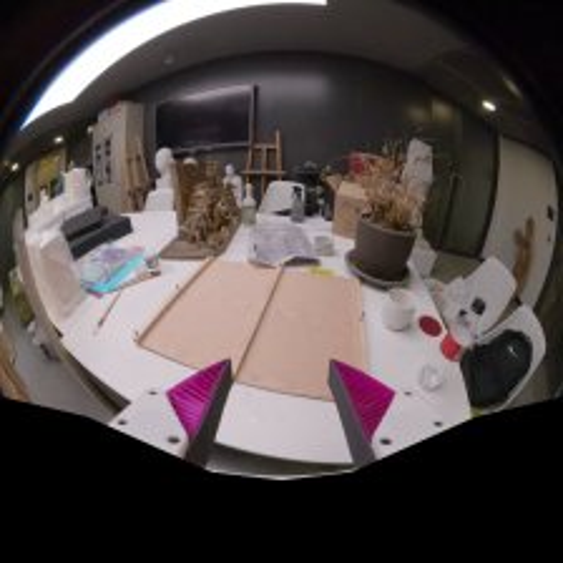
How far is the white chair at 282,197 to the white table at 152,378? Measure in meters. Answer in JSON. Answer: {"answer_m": 1.870}
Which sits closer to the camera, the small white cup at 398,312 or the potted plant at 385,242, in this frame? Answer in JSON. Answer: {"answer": "small white cup"}
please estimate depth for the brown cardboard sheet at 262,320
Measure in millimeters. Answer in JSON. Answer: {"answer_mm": 568}
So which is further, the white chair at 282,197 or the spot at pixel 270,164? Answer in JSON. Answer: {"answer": "spot at pixel 270,164"}
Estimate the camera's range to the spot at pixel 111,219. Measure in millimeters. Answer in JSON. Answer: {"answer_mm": 1017}
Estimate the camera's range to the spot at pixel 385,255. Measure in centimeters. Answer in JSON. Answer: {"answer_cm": 65.9}
